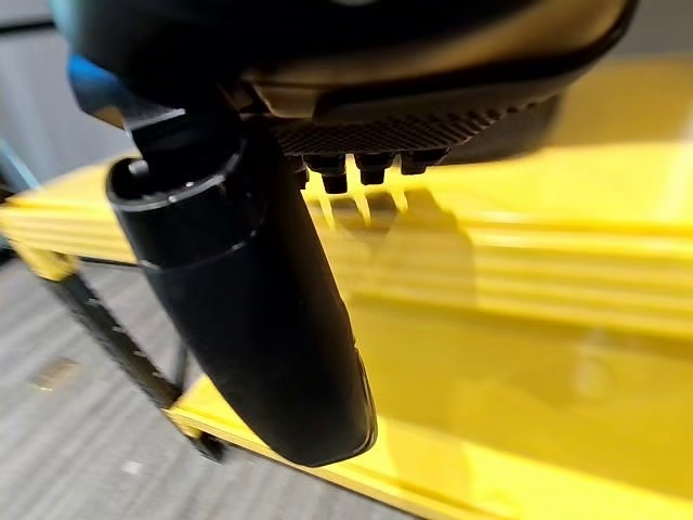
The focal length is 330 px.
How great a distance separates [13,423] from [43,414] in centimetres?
8.8

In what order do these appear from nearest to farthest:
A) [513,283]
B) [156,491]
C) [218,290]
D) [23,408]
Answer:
1. [218,290]
2. [513,283]
3. [156,491]
4. [23,408]

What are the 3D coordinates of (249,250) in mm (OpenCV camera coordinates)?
(-18, -4, 62)

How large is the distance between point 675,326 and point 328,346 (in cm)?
12.9

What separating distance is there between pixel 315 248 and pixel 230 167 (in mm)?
26

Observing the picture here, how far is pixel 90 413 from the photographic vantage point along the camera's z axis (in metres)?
0.823

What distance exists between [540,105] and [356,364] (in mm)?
296

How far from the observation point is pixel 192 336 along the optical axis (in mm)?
69

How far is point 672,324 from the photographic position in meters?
0.116

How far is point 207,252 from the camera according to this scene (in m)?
0.060

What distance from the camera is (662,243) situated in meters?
0.107

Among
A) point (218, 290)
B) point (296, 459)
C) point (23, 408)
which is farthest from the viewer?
point (23, 408)

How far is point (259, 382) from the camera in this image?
0.245ft

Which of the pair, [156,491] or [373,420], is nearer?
[373,420]

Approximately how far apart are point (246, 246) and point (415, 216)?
0.099 meters

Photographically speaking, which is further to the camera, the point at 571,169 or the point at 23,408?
the point at 23,408

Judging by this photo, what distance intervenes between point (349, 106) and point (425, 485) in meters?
0.420

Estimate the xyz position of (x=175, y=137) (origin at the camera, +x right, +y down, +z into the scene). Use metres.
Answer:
(-0.029, -0.023, 0.055)

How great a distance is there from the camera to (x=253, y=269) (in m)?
0.063

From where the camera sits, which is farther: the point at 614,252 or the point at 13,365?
the point at 13,365

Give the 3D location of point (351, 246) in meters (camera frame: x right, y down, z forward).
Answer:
(0.003, -0.012, 0.160)

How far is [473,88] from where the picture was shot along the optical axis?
52mm

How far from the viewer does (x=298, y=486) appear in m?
0.569
